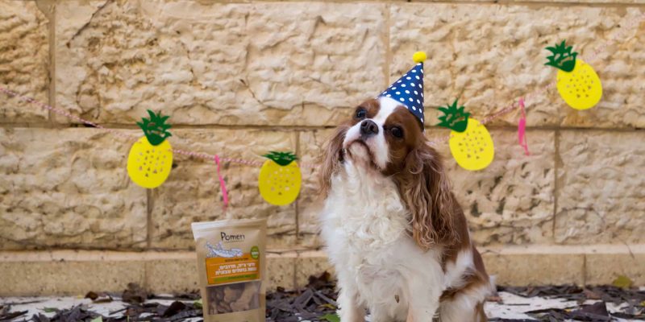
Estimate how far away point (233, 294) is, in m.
3.141
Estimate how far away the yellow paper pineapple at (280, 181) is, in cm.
383.8
